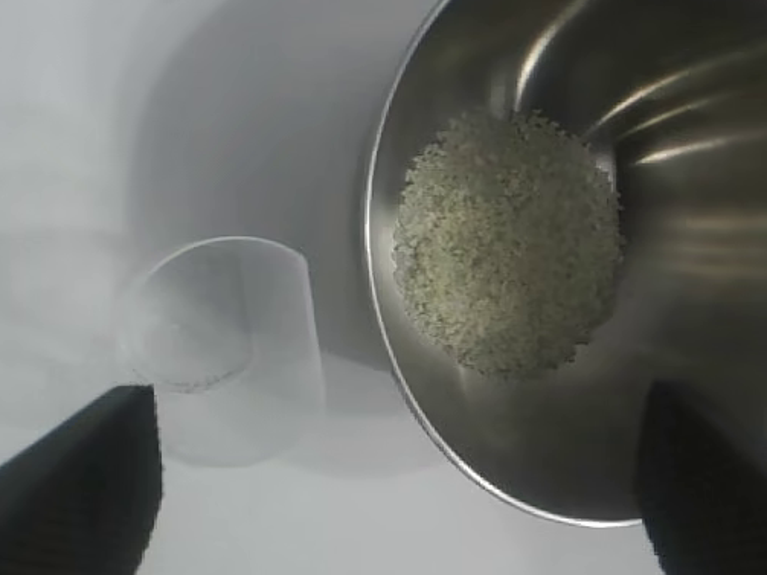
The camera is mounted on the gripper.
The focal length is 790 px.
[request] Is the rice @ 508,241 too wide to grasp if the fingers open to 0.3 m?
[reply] no
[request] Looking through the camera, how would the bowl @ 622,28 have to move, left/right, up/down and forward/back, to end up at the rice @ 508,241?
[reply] left 0.040 m, then down 0.086 m, then forward 0.048 m
